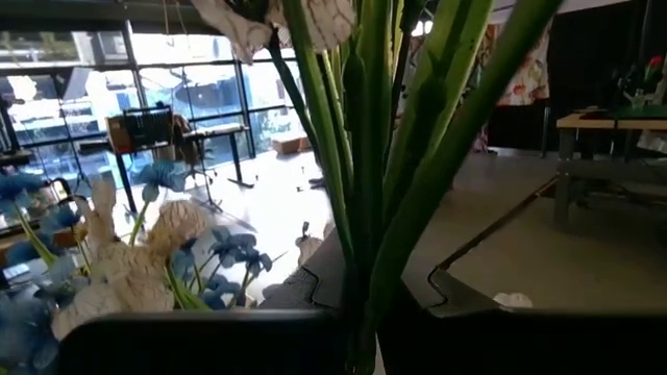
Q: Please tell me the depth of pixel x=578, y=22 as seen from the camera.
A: approx. 385 cm
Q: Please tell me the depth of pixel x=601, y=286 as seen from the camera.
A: approx. 200 cm
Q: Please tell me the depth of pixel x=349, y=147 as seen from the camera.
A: approx. 8 cm
